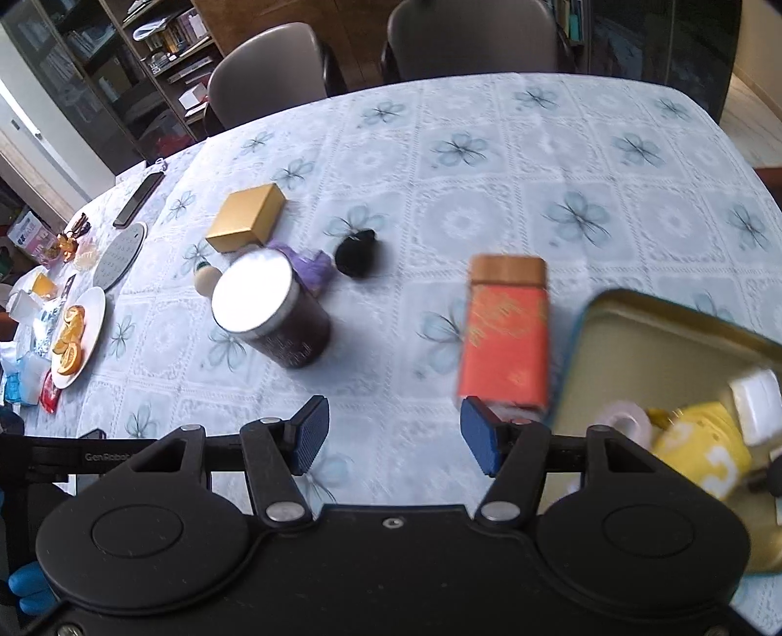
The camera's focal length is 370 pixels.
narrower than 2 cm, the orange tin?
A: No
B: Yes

A

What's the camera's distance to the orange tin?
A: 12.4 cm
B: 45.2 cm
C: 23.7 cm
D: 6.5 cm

C

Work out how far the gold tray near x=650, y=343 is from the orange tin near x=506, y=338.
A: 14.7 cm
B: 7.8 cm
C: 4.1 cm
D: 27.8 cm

A

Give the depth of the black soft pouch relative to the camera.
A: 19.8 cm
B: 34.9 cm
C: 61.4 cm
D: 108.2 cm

B

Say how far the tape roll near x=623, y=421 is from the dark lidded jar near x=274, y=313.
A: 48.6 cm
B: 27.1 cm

B

